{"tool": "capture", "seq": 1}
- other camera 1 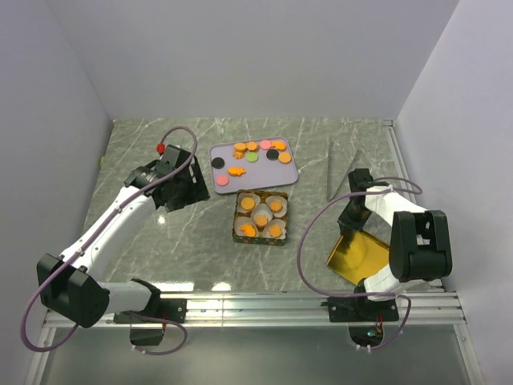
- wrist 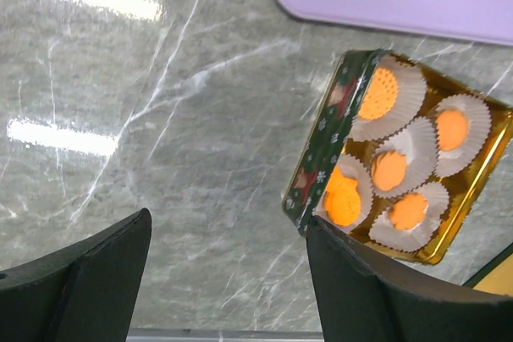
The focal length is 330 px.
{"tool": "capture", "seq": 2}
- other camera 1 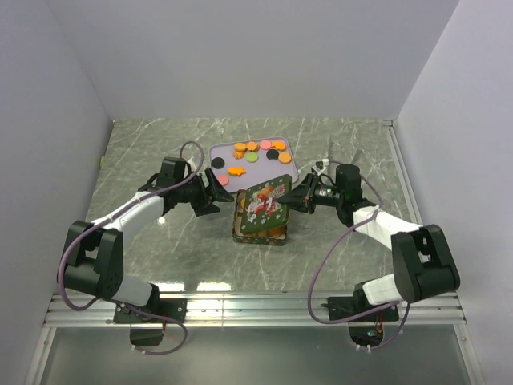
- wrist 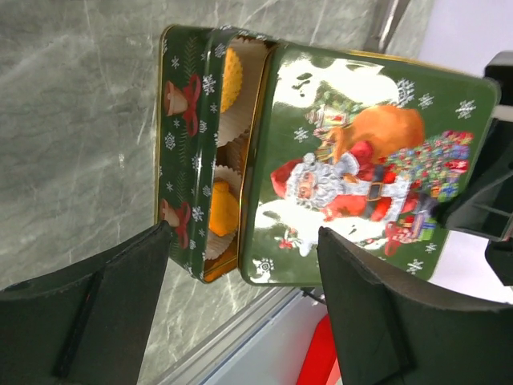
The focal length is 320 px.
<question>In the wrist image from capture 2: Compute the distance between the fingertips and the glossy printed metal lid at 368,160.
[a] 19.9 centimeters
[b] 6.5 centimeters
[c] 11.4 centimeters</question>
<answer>c</answer>
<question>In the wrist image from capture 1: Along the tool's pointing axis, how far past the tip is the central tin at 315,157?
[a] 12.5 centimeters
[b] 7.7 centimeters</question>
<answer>a</answer>
